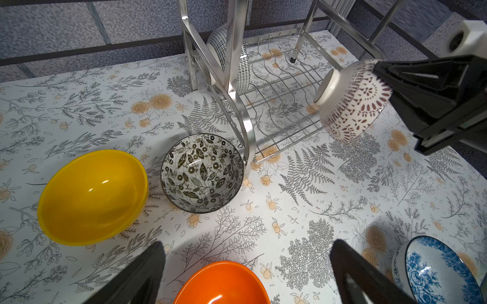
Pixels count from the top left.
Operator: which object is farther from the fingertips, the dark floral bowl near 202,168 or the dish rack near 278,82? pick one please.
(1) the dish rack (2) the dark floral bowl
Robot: (1)
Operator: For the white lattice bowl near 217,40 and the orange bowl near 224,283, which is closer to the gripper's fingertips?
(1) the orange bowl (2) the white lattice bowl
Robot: (1)
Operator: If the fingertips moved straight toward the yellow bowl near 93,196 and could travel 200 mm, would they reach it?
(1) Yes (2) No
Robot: (2)
